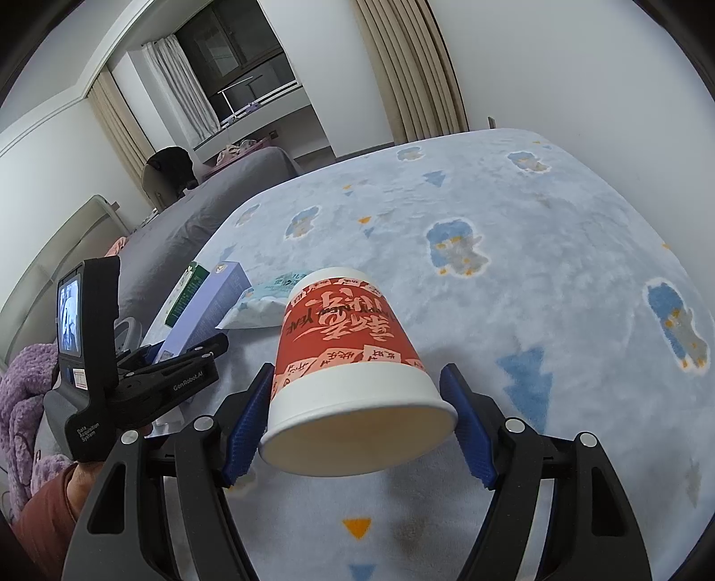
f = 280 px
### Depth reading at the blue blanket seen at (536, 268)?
roughly 7.2 inches

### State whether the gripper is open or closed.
The gripper is open, with its two fingers spread apart on either side of a cup.

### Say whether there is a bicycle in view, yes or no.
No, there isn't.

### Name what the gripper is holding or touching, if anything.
The gripper is holding a red and white paper cup.

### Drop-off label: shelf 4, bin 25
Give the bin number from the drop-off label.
Bin 25

